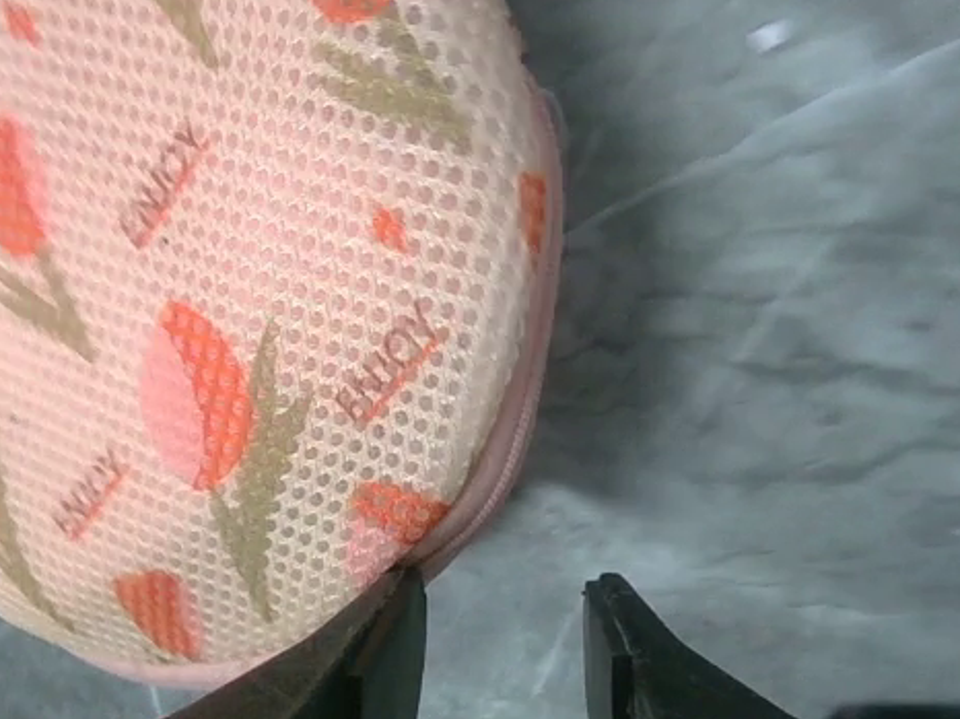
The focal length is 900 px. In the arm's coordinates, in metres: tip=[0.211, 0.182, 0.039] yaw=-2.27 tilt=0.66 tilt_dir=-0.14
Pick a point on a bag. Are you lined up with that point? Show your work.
Bag: at (147, 227)
Spot straight below the gripper: (569, 528)
Offset right in the image: about -0.058 m
Offset up in the image: about 0.058 m
Image right, in the arm's axes = (cos(yaw), sin(yaw)) = (cos(-2.27), sin(-2.27)) = (-0.644, -0.765)
Image up, in the arm's axes = (-sin(yaw), cos(yaw)) = (0.765, -0.644)
Move = offset right * image right + offset up * image up = -0.058 * (-0.644, -0.765) + 0.058 * (0.765, -0.644) = (0.082, 0.007) m
Goal = tip + move = (0.211, 0.182) + (0.082, 0.007) = (0.293, 0.189) m
Length of the move = sqrt(0.082^2 + 0.007^2) = 0.082 m
Lined up (within 0.02 m)? 0.082 >= 0.02, so no
